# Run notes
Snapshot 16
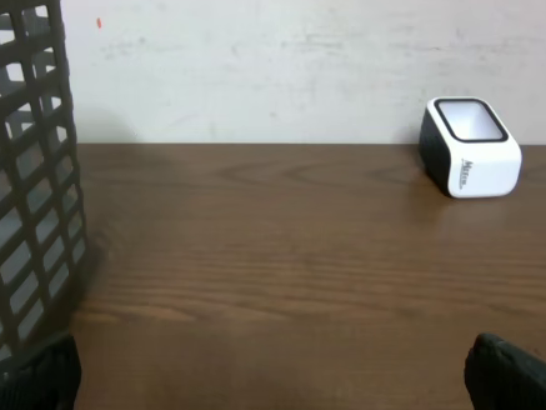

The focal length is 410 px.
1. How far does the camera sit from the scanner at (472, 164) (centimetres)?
45.0 cm.
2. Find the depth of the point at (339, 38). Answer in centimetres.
52.1 cm.
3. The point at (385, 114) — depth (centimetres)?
57.9 cm.
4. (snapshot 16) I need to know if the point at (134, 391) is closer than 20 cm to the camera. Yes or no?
No.
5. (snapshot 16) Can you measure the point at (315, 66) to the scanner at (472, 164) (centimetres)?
23.2 cm.
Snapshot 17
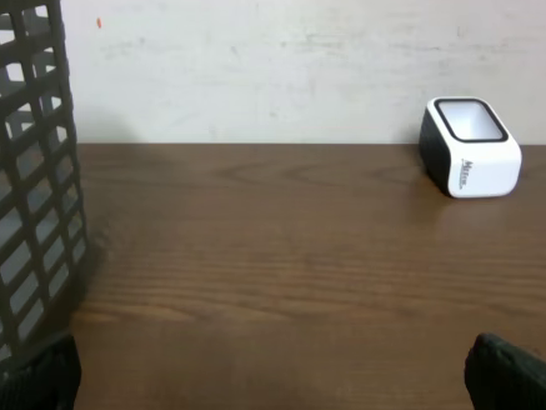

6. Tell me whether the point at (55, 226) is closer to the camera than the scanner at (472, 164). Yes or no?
Yes.
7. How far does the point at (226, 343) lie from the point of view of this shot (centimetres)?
29.7 cm.
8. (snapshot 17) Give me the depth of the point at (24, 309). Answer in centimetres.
24.0 cm.
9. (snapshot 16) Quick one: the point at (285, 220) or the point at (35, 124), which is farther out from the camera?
The point at (285, 220).
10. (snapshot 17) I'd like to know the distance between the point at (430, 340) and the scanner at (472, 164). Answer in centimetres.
23.2 cm.
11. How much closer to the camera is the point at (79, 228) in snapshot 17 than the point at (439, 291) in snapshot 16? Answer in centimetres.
4.7 cm.
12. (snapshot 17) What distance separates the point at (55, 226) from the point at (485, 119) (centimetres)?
46.9 cm.
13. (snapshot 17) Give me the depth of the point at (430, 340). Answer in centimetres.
30.3 cm.
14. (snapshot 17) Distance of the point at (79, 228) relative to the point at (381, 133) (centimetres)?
43.9 cm.
